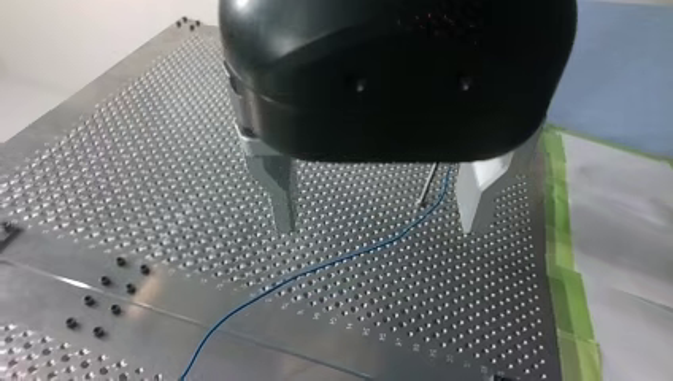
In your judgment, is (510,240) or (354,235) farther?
(510,240)

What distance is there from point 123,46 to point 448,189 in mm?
1400

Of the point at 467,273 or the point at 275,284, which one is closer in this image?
the point at 275,284

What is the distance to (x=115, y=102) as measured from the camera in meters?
0.798

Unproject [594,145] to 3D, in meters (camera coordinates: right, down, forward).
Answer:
(0.525, -0.125, 1.008)

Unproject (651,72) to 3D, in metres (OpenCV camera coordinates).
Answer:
(0.758, -0.327, 1.183)

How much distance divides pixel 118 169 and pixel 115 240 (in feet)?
0.451

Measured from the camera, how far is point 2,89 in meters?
1.811

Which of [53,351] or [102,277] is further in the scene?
[102,277]

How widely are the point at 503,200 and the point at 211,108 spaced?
1.704 feet

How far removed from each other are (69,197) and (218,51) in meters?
0.492

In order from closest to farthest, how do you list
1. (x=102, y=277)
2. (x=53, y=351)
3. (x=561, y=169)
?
(x=53, y=351) < (x=102, y=277) < (x=561, y=169)

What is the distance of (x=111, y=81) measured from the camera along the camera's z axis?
2.757 ft

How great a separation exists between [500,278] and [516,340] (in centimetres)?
9.8

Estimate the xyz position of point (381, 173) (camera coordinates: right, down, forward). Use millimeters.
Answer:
(65, -52, 790)

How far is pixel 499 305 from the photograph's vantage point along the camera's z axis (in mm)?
625

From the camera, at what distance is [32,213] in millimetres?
595

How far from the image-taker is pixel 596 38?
124.5 cm

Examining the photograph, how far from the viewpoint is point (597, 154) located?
978mm

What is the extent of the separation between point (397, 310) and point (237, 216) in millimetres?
248

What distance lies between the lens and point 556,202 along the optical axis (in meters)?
0.822

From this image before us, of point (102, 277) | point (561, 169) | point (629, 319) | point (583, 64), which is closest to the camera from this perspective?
point (102, 277)

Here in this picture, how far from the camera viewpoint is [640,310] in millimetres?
674
